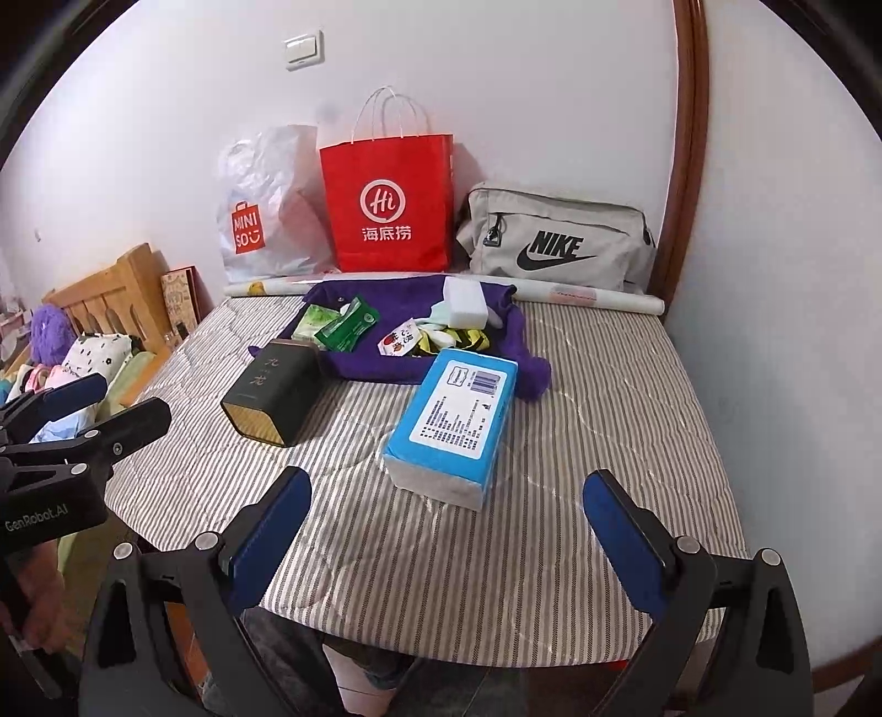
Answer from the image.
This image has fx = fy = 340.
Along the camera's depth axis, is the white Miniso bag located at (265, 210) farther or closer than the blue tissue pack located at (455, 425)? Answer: farther
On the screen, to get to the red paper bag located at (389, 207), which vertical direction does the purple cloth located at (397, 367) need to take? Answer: up
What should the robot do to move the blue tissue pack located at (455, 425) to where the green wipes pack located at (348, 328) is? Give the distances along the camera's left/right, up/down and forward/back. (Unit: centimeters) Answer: left by 15 cm, up by 11 cm and forward by 18 cm
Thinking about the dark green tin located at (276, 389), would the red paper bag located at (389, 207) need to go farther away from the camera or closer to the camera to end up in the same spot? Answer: closer
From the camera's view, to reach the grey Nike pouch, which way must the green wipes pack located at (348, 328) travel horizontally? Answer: right
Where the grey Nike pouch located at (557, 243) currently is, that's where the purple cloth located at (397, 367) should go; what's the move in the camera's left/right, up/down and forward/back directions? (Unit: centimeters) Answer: right by 25 cm, up by 22 cm and forward by 13 cm
